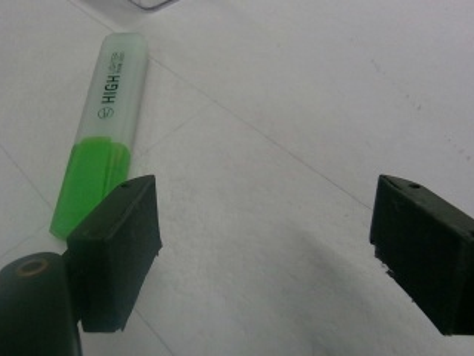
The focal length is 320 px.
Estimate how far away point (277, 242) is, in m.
0.13
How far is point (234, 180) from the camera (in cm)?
14.5
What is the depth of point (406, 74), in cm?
18.4
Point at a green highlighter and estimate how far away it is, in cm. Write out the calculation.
Location: (98, 165)
Edges: (78, 130), (131, 145)
Span in pixels = √((131 - 78)² + (145 - 130)²) = 55 px
True span ≈ 2.4 cm
Depth = focal length × true span / span in pixels = 320 × 2.4 / 55 = 14.0 cm
